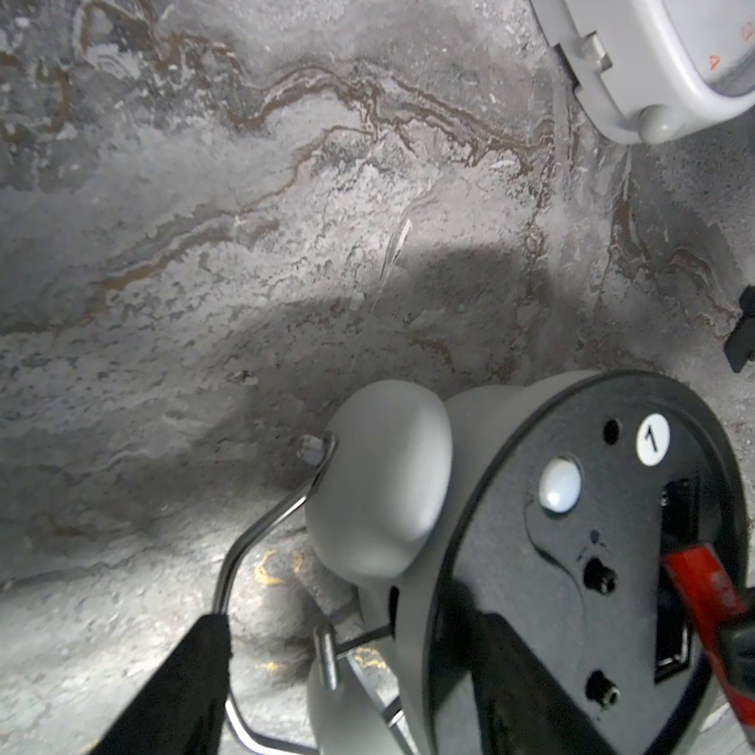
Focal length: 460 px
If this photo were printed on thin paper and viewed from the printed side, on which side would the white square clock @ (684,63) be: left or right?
right
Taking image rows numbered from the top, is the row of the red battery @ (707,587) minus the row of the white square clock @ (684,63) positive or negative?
positive
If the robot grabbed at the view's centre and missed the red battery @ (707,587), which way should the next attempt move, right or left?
right
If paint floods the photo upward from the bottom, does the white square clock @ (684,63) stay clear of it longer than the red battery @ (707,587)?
yes
